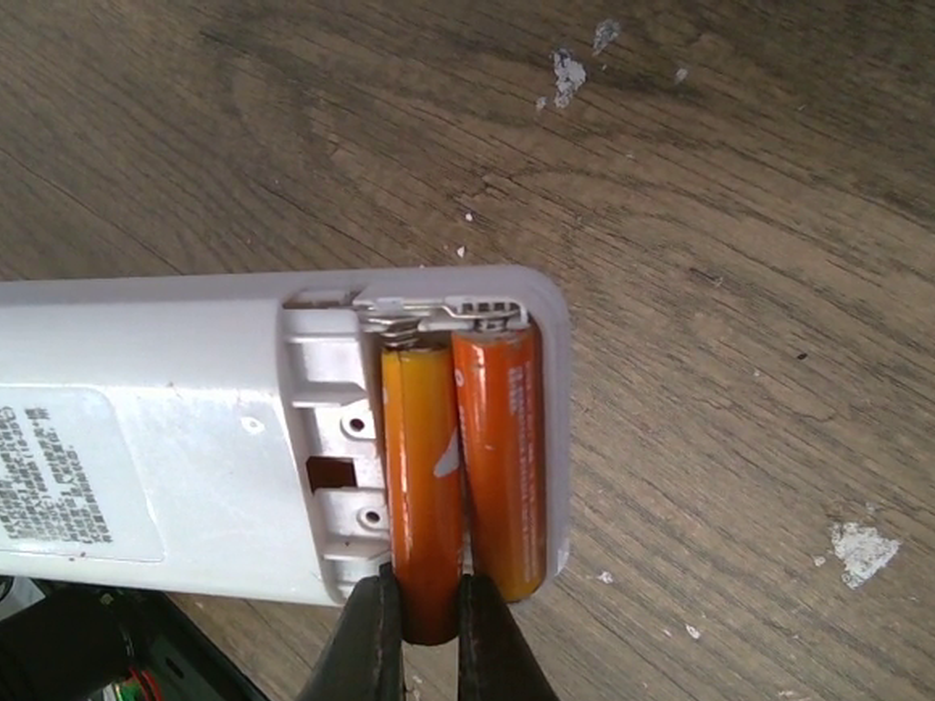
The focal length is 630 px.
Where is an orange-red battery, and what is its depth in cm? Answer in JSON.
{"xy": [495, 363], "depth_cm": 7.9}
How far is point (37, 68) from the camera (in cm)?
29.8
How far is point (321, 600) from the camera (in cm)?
9.9
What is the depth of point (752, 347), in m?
0.18
